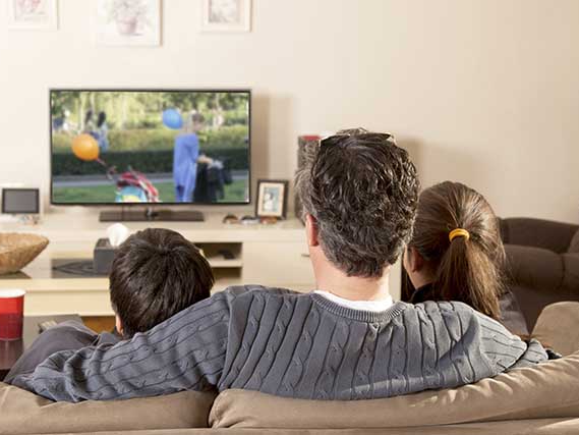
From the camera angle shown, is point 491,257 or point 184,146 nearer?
point 491,257

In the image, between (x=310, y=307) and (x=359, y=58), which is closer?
(x=310, y=307)

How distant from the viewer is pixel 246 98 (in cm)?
552

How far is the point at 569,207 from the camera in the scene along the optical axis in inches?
238

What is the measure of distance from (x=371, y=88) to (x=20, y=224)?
6.71 ft

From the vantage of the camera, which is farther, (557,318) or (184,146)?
(184,146)

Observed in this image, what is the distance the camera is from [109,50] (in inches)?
218

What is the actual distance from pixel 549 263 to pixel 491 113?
5.64 feet

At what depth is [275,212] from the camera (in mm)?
5593

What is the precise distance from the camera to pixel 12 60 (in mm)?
5498

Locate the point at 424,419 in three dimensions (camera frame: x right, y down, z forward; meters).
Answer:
(0.23, 0.35, 1.79)

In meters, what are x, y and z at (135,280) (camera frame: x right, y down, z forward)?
(-0.35, 0.14, 2.32)

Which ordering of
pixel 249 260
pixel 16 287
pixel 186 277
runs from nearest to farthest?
pixel 186 277 → pixel 16 287 → pixel 249 260

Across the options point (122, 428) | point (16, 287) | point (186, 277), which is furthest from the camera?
point (16, 287)

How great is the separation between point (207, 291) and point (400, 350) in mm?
646

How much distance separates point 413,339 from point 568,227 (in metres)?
3.72

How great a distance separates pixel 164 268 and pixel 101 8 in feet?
11.3

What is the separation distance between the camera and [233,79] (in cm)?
564

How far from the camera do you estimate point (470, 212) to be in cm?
248

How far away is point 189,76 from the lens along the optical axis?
18.4 ft

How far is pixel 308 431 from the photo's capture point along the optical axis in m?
1.75

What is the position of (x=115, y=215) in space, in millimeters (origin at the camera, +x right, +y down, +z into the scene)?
(-945, -11, 5598)

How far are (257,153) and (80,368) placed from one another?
3.93 m
